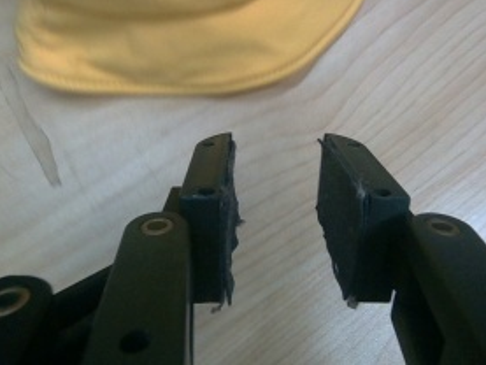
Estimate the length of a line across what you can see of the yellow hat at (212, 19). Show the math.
True size ≈ 15.6 cm
Edge pixels: (16, 19), (351, 19)
Apparent size = 351 - 16 = 335 px
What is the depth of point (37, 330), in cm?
5.3
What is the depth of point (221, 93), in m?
0.186
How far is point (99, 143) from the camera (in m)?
0.182
